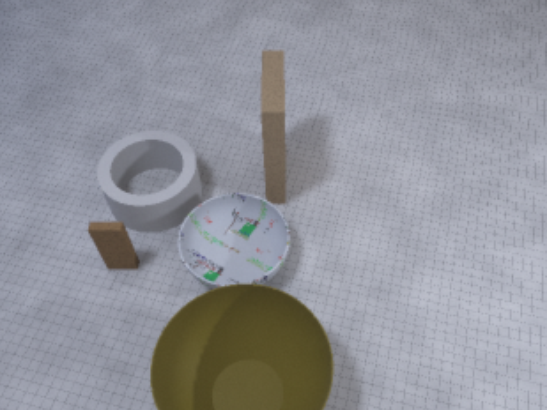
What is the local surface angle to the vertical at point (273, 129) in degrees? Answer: 0
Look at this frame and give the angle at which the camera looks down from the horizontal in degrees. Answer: 53
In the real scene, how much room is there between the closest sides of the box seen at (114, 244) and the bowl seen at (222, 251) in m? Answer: 0.05
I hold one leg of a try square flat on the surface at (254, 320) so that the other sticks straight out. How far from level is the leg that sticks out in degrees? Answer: 33
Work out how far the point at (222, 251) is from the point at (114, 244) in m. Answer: 0.11
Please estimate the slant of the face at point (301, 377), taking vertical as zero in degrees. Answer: 41
